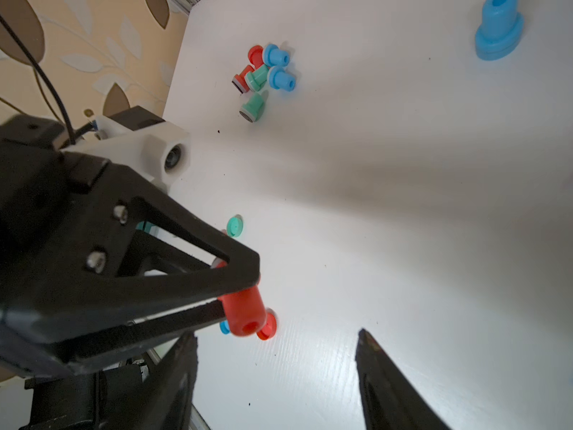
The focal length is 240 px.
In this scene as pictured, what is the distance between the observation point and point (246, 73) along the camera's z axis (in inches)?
13.91

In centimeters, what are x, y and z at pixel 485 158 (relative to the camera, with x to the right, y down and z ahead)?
(14.1, -3.8, 17.7)

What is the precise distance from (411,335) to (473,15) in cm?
24.1

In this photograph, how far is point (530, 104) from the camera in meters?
0.168

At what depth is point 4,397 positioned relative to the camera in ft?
1.565

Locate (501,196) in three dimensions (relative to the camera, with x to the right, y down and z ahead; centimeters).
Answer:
(14.5, -1.2, 16.9)

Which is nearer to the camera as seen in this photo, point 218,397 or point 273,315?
point 273,315

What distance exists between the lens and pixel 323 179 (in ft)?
0.841

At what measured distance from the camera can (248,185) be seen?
329mm

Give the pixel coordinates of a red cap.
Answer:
[266, 326]

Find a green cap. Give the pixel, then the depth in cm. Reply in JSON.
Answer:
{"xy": [234, 225], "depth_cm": 32.7}

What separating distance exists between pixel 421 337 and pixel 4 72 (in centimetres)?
75.3

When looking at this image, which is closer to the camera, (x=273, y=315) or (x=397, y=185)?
(x=397, y=185)

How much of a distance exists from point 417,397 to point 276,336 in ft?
0.686

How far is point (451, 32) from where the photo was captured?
20.6 cm

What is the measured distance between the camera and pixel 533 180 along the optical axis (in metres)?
0.161

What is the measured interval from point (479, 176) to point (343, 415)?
0.672 feet

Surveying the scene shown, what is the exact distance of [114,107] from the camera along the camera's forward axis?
56.1 centimetres

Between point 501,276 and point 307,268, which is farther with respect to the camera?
point 307,268
